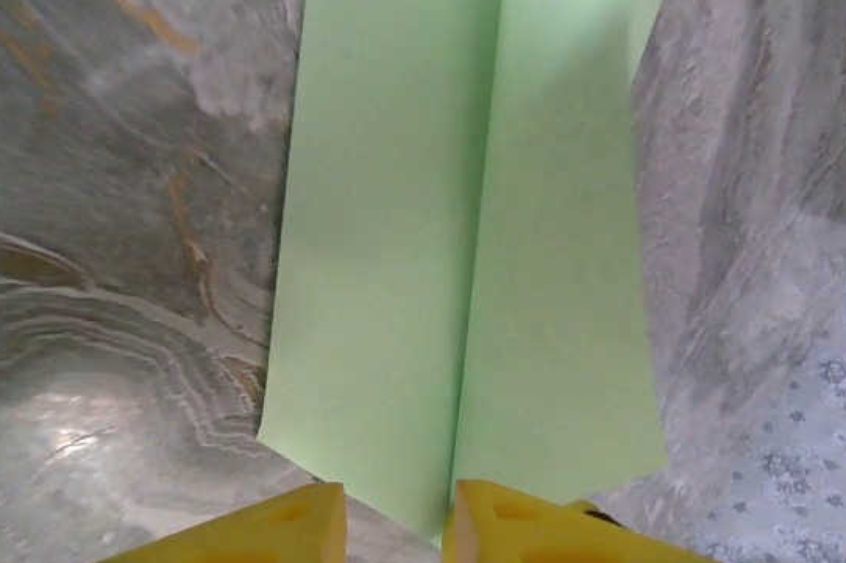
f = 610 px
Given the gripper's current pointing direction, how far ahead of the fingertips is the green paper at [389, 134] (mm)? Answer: 46
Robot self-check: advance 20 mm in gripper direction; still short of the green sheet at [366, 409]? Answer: Yes.
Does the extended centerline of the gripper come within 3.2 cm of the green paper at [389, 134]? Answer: No.
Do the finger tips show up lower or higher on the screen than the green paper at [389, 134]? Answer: Lower.
